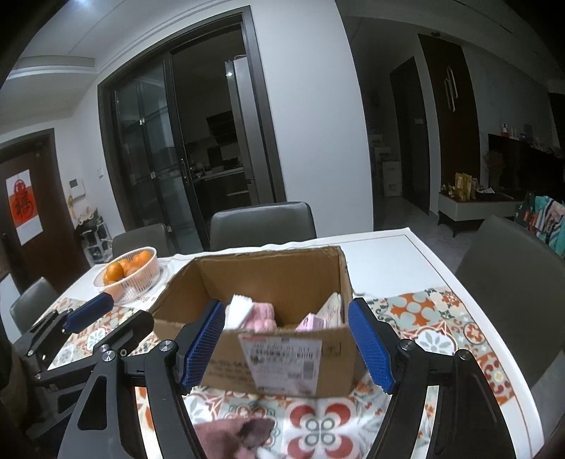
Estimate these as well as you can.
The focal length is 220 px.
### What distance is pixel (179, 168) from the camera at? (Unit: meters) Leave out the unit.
1.49

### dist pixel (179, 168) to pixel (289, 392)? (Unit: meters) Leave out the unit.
1.70

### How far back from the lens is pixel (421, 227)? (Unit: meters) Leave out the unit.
2.12

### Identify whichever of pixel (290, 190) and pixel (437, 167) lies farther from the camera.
pixel (437, 167)

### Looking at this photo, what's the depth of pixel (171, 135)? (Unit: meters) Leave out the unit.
1.38

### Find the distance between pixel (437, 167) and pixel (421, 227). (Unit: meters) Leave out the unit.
0.73

